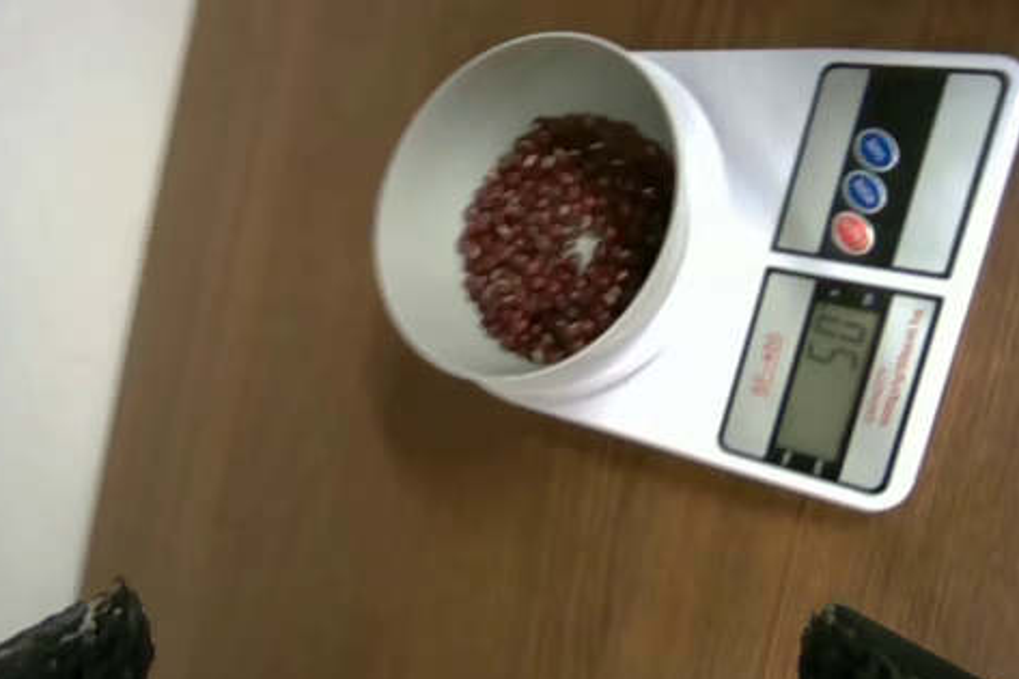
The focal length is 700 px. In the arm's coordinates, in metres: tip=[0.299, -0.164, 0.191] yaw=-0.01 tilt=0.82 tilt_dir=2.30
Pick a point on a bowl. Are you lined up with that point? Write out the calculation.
Bowl: pixel (556, 74)
Going straight down, the gripper lands at: (800, 532)
Offset right in the picture ≈ -0.061 m
Offset up in the picture ≈ 0.163 m
Picture right, in the arm's axes = (cos(yaw), sin(yaw)) = (cos(-0.01), sin(-0.01)) = (1.000, -0.010)
Picture up, in the arm's axes = (-sin(yaw), cos(yaw)) = (0.010, 1.000)
Move = offset right × picture right + offset up × picture up = -0.061 × (1.000, -0.010) + 0.163 × (0.010, 1.000) = (-0.059, 0.164) m
Goal = tip + move = (0.299, -0.164) + (-0.059, 0.164) = (0.240, 0.000) m
Distance to move = √((-0.059)² + 0.164²) = 0.174 m
Lined up (within 0.02 m)? 0.174 ≥ 0.02, so no
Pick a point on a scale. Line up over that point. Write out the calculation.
Scale: pixel (785, 391)
Going straight down, the gripper lands at: (800, 532)
Offset right in the picture ≈ 0.001 m
Offset up in the picture ≈ 0.050 m
Picture right, in the arm's axes = (cos(yaw), sin(yaw)) = (cos(-0.01), sin(-0.01)) = (1.000, -0.010)
Picture up, in the arm's axes = (-sin(yaw), cos(yaw)) = (0.010, 1.000)
Move = offset right × picture right + offset up × picture up = 0.001 × (1.000, -0.010) + 0.050 × (0.010, 1.000) = (0.002, 0.050) m
Goal = tip + move = (0.299, -0.164) + (0.002, 0.050) = (0.301, -0.114) m
Distance to move = √(0.002² + 0.050²) = 0.050 m
Lined up before the move (within 0.02 m)? 0.050 ≥ 0.02, so no
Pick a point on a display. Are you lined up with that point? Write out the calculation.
Display: pixel (839, 341)
Going straight down, the gripper lands at: (800, 532)
Offset right in the picture ≈ 0.018 m
Offset up in the picture ≈ 0.066 m
Picture right, in the arm's axes = (cos(yaw), sin(yaw)) = (cos(-0.01), sin(-0.01)) = (1.000, -0.010)
Picture up, in the arm's axes = (-sin(yaw), cos(yaw)) = (0.010, 1.000)
Move = offset right × picture right + offset up × picture up = 0.018 × (1.000, -0.010) + 0.066 × (0.010, 1.000) = (0.019, 0.066) m
Goal = tip + move = (0.299, -0.164) + (0.019, 0.066) = (0.318, -0.098) m
Distance to move = √(0.019² + 0.066²) = 0.069 m
Lined up (within 0.02 m)? 0.069 ≥ 0.02, so no
